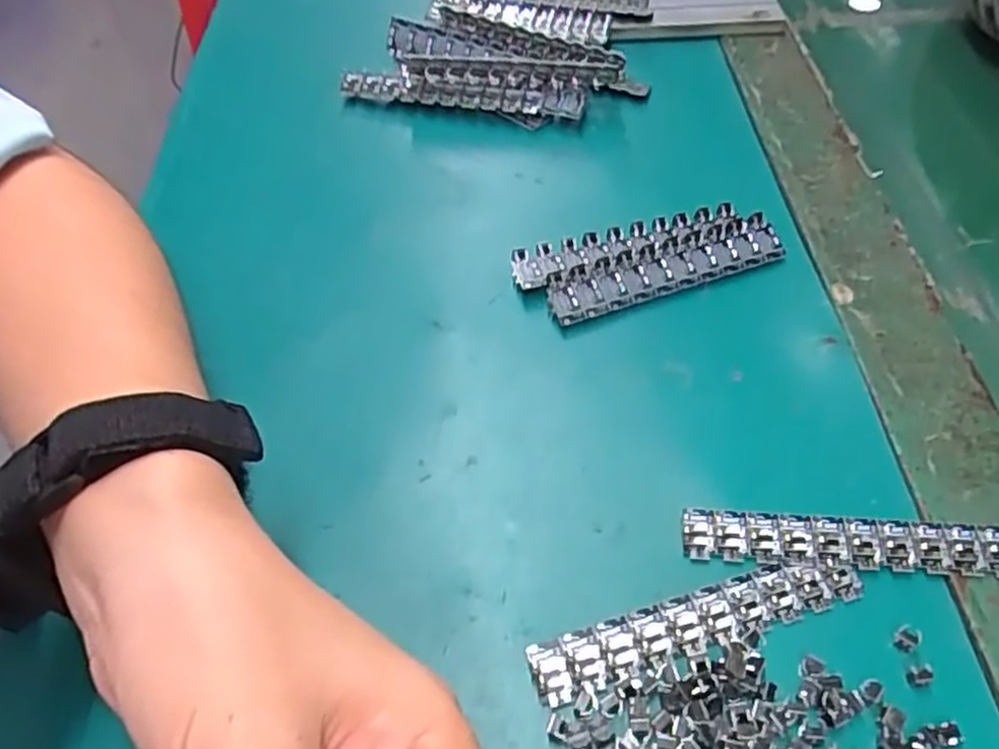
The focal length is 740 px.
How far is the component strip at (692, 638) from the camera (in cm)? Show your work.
Endpoints: (533, 681), (857, 573)
True span ≈ 10.6 cm
Span in pixels = √((857 - 533)² + (681 - 573)²) = 342 px
Depth = focal length · true span / span in pixels = 740 · 10.6 / 342 = 22.9 cm
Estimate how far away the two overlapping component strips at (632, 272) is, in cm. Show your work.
Endpoints: (519, 290), (767, 220)
True span ≈ 11.2 cm
Span in pixels = √((767 - 519)² + (290 - 220)²) = 258 px
Depth = focal length · true span / span in pixels = 740 · 11.2 / 258 = 32.1 cm
